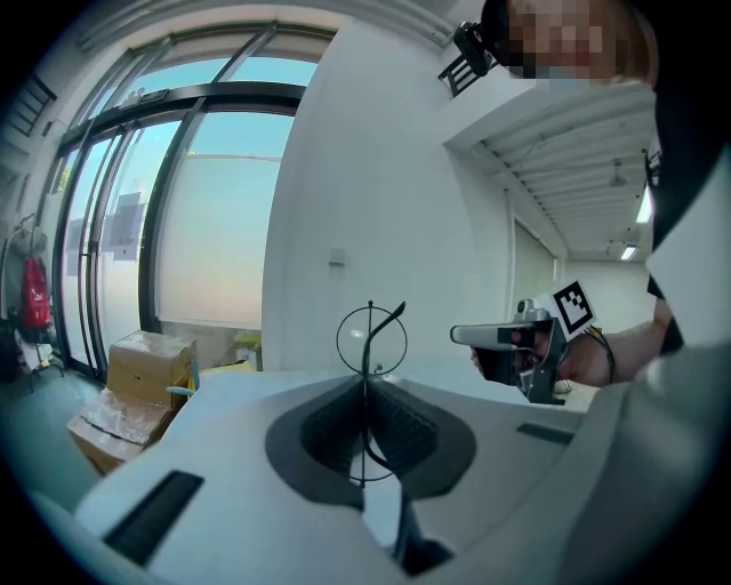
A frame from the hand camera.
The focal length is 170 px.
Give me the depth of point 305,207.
~81.7 centimeters
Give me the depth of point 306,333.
~86.7 centimeters
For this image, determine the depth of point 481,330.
~18.6 centimeters
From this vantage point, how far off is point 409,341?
~112.5 centimeters
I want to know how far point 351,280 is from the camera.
~94.6 centimeters
